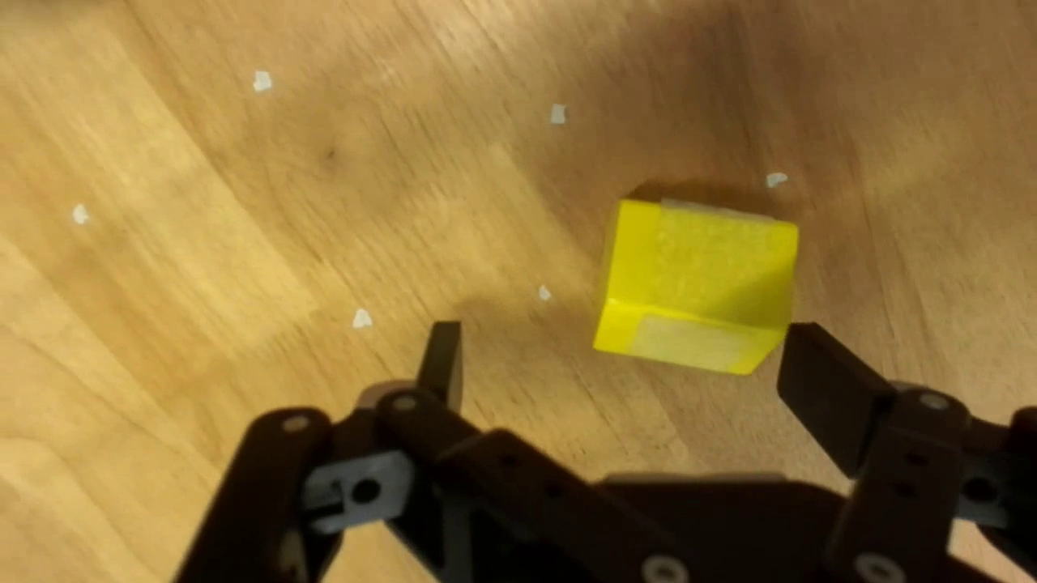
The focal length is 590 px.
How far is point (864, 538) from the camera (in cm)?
7.3
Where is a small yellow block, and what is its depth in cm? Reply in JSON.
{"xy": [700, 260], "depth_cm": 13.1}
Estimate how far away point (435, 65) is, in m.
0.155
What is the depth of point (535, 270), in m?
0.173
